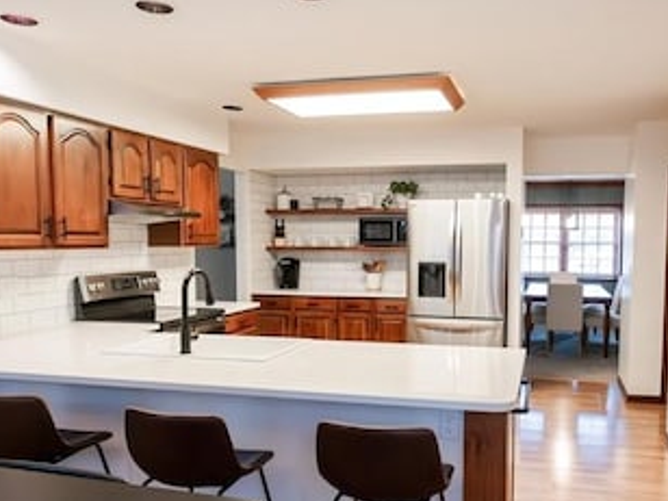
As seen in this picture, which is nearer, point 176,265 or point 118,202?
point 118,202

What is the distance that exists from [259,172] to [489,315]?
255cm

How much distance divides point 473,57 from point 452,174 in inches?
98.2

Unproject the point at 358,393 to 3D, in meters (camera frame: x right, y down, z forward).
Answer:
(0.10, 0.48, 1.90)

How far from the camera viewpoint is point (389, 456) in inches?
67.1

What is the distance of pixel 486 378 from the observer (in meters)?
2.03

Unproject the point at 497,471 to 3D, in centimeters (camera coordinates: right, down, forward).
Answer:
(58, 76, 191)

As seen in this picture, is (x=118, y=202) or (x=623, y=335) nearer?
(x=118, y=202)

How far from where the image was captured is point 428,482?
171cm

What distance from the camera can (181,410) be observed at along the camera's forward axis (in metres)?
2.39

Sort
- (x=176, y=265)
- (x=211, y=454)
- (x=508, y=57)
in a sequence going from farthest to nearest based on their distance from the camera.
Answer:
1. (x=176, y=265)
2. (x=508, y=57)
3. (x=211, y=454)

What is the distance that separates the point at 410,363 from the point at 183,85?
7.56 feet

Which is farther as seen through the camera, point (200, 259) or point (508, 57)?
point (200, 259)

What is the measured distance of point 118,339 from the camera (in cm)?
302

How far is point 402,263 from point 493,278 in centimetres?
106

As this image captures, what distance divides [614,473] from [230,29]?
3189mm

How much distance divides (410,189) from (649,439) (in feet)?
8.95

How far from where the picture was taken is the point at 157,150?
3865 mm

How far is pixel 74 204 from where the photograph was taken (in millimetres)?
3208

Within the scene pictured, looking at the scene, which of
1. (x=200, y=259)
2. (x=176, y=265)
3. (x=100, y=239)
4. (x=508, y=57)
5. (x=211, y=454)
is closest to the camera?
(x=211, y=454)

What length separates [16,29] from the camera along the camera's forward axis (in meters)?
2.62

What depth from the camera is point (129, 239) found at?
406cm

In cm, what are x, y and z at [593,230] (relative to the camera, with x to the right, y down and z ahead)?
(416, -32, 826)
